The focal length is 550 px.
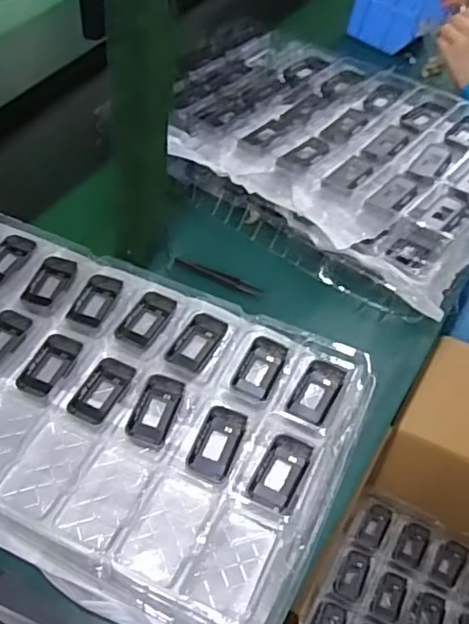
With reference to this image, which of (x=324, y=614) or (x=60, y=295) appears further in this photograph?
(x=324, y=614)

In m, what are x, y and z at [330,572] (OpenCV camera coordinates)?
(0.149, 0.398, 0.814)

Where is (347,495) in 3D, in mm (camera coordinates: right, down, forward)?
(101, 166, 495)

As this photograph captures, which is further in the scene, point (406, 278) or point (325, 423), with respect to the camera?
point (406, 278)

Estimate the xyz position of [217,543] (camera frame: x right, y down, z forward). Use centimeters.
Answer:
(-1.2, 18.5, 42.1)

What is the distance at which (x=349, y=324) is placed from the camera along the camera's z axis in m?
0.67

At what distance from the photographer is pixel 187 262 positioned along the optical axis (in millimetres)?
677

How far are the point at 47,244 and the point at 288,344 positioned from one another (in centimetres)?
27.9

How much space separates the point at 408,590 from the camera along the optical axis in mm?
796

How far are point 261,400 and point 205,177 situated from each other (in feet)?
1.16

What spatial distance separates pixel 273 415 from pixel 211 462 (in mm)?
75

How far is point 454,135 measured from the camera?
0.81 m

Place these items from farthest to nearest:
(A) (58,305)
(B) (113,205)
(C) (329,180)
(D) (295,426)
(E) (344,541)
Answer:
1. (E) (344,541)
2. (C) (329,180)
3. (B) (113,205)
4. (A) (58,305)
5. (D) (295,426)

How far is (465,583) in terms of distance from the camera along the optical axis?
2.690ft

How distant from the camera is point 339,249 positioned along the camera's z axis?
66.5cm

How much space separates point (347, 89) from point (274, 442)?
56.9cm

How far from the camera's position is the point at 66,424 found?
466mm

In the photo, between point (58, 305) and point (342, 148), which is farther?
point (342, 148)

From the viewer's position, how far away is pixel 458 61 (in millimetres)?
927

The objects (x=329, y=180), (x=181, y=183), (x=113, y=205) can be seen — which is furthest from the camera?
(x=181, y=183)

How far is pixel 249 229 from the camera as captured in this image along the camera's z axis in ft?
2.38

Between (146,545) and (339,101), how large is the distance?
659mm

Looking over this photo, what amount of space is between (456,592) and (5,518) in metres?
0.70
